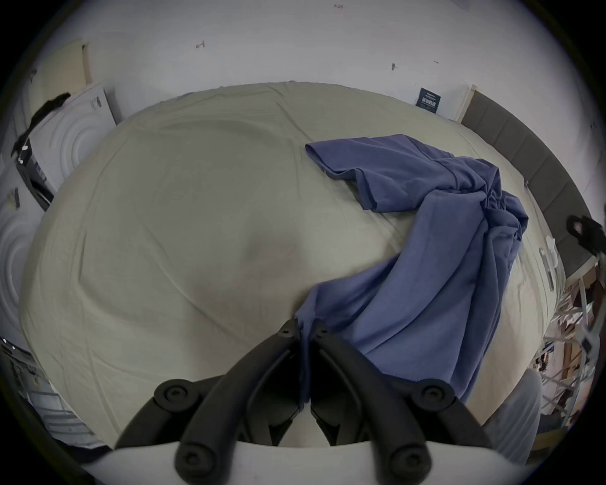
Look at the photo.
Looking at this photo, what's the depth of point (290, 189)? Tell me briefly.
Looks like 7.2 inches.
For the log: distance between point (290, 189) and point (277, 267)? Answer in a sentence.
I'd say 3.5 inches.
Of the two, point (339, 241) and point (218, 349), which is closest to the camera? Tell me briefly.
point (218, 349)
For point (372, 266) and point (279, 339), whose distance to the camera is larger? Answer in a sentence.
Point (372, 266) is deeper.
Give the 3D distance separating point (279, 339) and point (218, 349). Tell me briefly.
Around 2.3 inches, point to point.
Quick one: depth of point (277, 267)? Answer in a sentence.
That's 5.5 inches.
